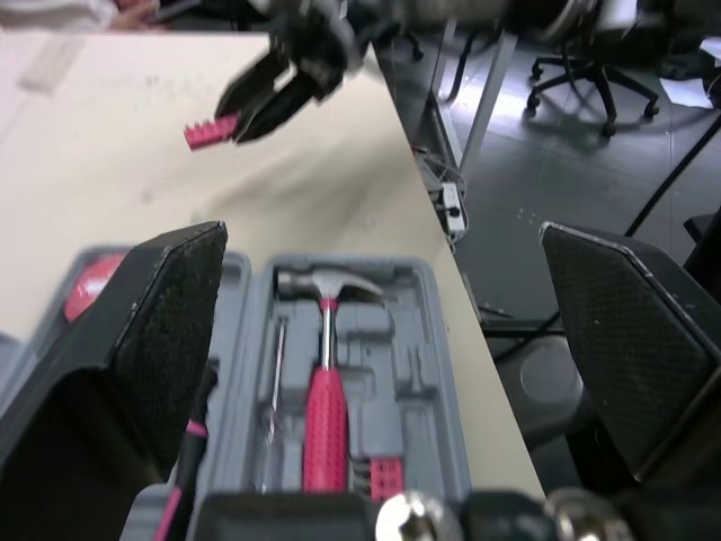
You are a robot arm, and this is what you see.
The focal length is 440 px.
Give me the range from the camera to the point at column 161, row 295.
6.6 centimetres
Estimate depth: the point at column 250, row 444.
22.8 centimetres
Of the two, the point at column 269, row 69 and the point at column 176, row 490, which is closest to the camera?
the point at column 176, row 490
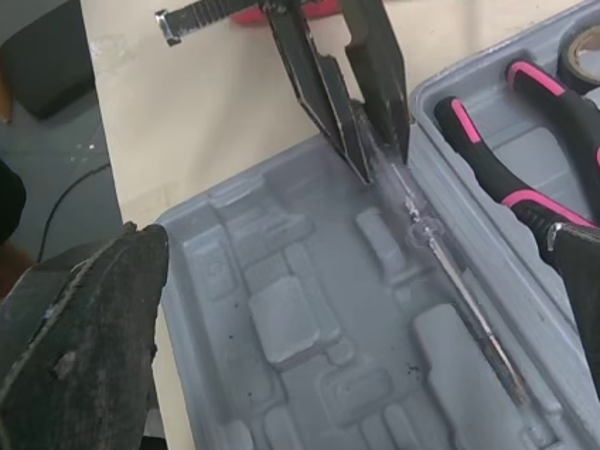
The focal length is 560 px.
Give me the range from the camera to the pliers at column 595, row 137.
20.6 centimetres
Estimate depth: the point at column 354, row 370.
20.0 centimetres
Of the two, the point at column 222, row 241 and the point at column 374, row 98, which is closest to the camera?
the point at column 374, row 98
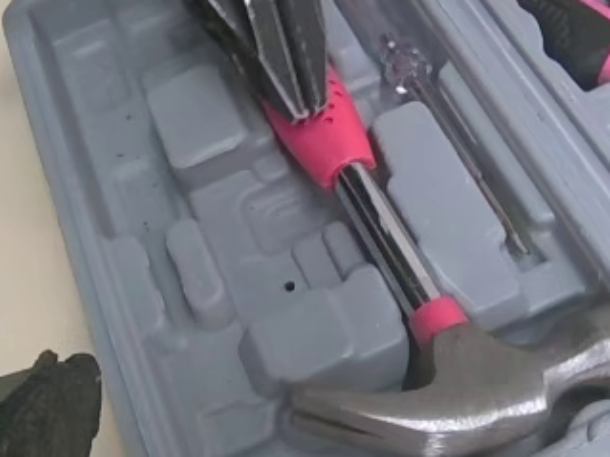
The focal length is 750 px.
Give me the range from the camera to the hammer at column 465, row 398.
15.6 centimetres
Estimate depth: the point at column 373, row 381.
17.2 centimetres
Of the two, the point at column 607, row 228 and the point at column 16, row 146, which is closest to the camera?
the point at column 607, row 228
